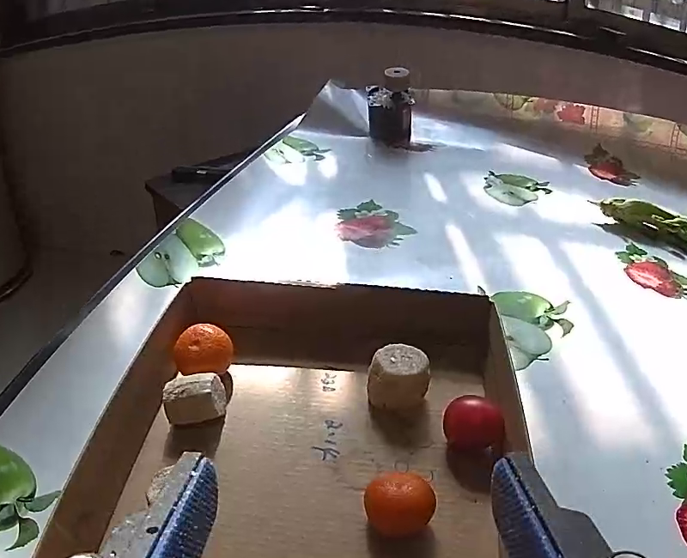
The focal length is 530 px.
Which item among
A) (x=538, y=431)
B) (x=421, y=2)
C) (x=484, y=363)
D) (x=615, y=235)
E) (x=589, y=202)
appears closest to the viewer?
(x=538, y=431)

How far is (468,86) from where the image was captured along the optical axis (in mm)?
1227

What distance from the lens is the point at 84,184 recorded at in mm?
1658

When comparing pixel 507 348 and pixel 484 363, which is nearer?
pixel 507 348

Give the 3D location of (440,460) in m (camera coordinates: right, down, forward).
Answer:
(0.050, 0.093, 0.258)

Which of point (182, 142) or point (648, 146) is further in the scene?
point (182, 142)

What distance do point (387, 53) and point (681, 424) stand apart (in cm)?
116.5

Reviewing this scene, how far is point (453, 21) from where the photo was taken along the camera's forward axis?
3.828ft

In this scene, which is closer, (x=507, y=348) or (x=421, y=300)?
(x=507, y=348)

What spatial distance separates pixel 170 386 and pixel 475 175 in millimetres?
431

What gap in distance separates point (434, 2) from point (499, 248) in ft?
3.587

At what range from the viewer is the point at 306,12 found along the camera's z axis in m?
1.232

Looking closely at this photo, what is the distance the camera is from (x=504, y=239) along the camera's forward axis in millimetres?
454

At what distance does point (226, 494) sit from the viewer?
0.239 meters

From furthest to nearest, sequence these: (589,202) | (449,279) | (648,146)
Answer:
(648,146), (589,202), (449,279)

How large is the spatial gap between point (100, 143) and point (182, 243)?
4.550 ft

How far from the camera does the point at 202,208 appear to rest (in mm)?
445

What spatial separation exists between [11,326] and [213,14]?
116.9 centimetres

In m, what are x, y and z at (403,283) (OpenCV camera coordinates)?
(0.045, 0.003, 0.398)

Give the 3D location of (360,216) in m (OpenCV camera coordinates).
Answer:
(0.015, -0.058, 0.490)

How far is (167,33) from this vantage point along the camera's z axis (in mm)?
1316

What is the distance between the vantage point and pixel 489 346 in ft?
1.027

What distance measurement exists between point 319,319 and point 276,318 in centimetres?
2.7
